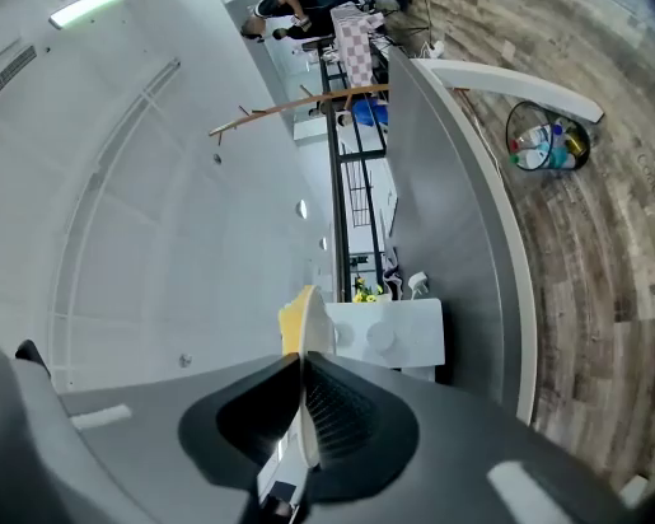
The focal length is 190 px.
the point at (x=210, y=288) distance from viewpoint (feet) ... 10.1
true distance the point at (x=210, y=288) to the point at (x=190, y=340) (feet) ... 3.2
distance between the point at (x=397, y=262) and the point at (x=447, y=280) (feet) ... 1.3
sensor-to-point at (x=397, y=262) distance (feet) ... 2.2
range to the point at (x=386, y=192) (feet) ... 2.2
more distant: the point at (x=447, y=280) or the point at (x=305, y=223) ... point at (x=305, y=223)
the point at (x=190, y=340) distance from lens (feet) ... 8.1
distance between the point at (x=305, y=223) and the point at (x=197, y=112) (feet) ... 14.3
